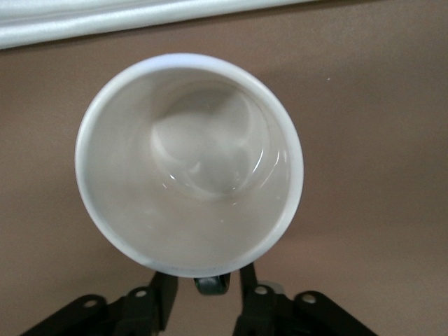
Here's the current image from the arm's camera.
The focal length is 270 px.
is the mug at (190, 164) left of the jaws Yes
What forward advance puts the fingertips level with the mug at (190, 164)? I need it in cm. Estimated 3.1cm.
